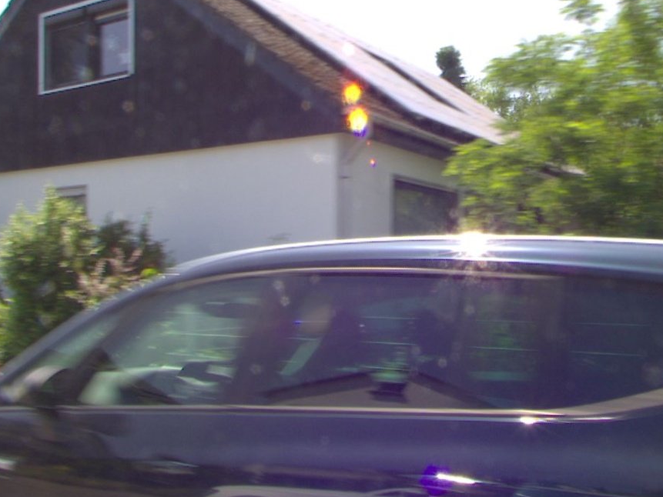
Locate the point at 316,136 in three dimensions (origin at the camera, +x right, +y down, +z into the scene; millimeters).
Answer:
(-182, -1417, 10109)

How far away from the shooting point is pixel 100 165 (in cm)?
1272

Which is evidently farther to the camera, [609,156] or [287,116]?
[287,116]

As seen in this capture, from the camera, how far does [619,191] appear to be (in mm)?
8968

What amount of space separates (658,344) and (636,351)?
0.08 metres

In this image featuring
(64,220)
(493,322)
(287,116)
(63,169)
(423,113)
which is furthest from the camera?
(63,169)

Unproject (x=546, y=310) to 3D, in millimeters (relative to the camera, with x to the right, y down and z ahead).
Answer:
(594, 163, 2034)

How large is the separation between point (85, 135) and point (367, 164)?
5085 mm

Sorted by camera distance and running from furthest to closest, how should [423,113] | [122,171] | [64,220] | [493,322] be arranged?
[122,171] > [423,113] > [64,220] > [493,322]

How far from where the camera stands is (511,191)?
9.69 meters

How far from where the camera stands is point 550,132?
9.06 metres

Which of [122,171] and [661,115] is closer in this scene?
[661,115]

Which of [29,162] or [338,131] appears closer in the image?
[338,131]

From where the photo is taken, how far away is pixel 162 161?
38.9 feet

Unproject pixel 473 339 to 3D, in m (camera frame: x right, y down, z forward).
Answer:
(0.40, 0.24, 2.07)

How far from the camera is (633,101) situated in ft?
26.7

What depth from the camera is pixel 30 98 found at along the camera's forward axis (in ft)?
45.3

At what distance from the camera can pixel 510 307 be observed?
86.5 inches

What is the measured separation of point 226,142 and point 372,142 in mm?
2074

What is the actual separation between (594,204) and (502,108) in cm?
177

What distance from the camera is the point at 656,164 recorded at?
1013cm

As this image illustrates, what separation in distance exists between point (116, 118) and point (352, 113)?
180 inches

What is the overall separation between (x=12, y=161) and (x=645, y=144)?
10.6m
